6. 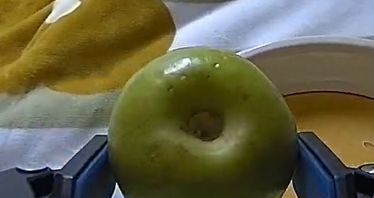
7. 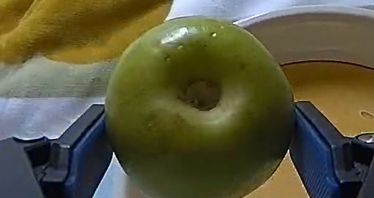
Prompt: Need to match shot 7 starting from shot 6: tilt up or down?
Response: down

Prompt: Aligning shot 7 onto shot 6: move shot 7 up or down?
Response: down

